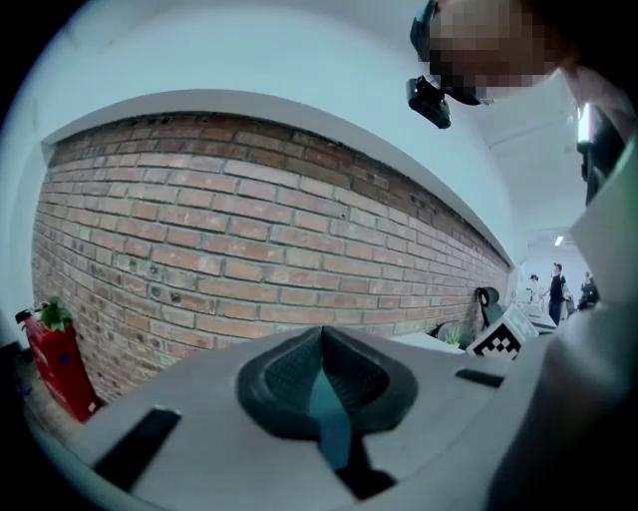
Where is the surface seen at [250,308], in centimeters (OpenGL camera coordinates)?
(-19.6, -15.5, -39.4)

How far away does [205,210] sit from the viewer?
0.36 m

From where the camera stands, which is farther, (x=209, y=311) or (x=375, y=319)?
(x=375, y=319)

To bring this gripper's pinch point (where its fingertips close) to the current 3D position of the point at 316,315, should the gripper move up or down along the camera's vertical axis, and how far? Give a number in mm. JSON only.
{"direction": "down", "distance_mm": 139}

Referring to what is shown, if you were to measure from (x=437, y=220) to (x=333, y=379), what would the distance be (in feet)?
2.85

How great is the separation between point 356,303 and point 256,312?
1.062 feet

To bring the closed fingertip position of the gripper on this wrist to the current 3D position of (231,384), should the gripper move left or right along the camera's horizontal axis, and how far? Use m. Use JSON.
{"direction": "left", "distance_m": 0.041}

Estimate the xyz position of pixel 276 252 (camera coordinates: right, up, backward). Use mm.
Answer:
(-122, 8, -419)

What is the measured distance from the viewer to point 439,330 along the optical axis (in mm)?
601

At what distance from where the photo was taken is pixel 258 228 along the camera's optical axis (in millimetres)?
404

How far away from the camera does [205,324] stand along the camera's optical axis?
13.83 inches

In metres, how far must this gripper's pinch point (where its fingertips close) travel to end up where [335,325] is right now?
0.41

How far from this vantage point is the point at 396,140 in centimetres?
39.4

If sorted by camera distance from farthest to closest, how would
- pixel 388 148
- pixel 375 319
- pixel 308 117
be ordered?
1. pixel 375 319
2. pixel 388 148
3. pixel 308 117

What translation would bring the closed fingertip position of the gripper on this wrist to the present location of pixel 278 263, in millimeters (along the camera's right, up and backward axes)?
(-124, 27, -311)

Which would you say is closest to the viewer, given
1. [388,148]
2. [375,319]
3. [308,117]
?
[308,117]

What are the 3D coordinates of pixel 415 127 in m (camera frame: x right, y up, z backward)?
(0.389, 0.519, -0.439)

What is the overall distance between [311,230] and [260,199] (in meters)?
0.17

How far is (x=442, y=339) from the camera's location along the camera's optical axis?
57.8cm

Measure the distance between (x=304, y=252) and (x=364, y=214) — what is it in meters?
0.25

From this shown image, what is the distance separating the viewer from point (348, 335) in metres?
0.09

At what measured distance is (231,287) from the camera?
38.0cm

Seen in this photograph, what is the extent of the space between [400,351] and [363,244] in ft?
1.52

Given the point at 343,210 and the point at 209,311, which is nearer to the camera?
the point at 209,311

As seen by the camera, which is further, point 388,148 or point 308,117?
point 388,148

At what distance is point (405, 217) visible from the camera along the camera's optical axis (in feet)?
1.89

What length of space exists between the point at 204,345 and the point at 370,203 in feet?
2.38
